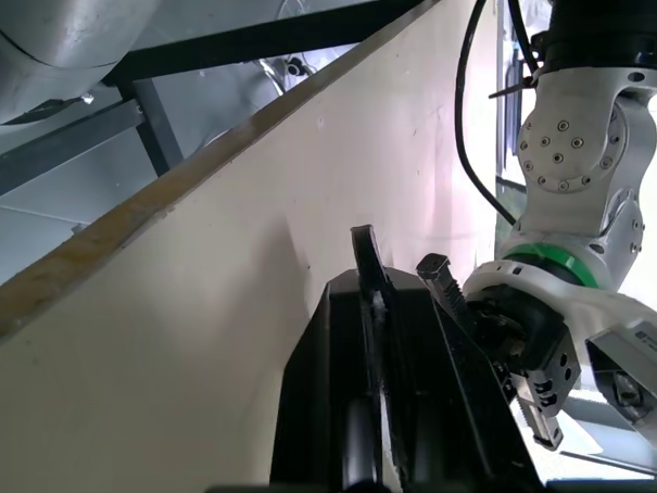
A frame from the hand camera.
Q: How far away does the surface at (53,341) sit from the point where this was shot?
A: Roughly 3.0 inches.
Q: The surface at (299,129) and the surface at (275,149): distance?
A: It comes to 0.7 inches.
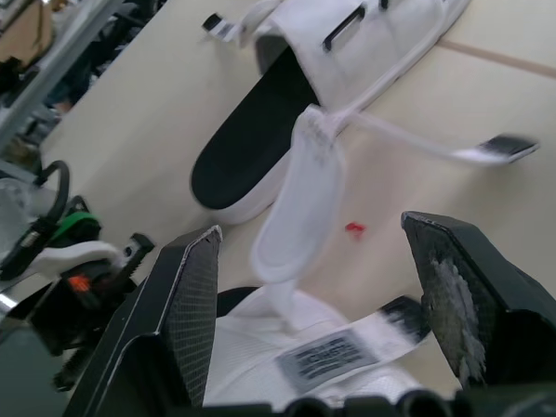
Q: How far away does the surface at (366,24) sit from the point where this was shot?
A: Roughly 8.8 inches.
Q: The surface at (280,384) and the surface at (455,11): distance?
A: It comes to 10.1 inches.
